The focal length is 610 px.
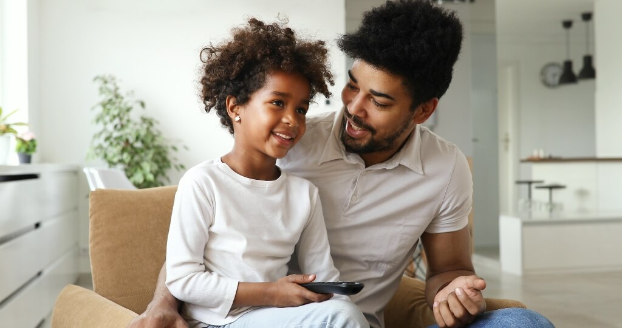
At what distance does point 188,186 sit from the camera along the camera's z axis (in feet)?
4.23

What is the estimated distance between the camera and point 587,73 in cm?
623

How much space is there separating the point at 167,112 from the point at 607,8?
444 cm

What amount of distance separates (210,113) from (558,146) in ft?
11.8

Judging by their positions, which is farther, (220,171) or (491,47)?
(491,47)

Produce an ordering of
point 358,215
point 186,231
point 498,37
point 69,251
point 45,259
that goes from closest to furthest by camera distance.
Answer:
point 186,231
point 358,215
point 45,259
point 69,251
point 498,37

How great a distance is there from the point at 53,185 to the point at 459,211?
2997mm

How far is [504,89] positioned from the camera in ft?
20.2

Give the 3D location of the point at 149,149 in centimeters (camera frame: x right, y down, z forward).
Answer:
(-130, -12, 492)

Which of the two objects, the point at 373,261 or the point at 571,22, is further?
the point at 571,22

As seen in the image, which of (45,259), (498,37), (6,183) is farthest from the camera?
(498,37)

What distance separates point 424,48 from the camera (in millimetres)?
1484

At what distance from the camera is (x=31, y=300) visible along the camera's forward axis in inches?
121

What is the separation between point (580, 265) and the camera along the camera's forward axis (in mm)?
5352

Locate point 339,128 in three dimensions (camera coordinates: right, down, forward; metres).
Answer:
(0.07, -0.09, 1.62)

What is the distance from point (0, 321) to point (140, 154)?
2.45 metres

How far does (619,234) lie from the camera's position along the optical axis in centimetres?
544

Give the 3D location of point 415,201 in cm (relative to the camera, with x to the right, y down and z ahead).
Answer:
(26, 9, 154)

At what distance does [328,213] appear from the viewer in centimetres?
154

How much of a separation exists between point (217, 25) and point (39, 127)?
1679 millimetres

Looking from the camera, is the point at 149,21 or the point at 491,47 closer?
the point at 149,21

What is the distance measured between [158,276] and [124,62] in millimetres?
4028

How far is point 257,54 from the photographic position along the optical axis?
1.44 m
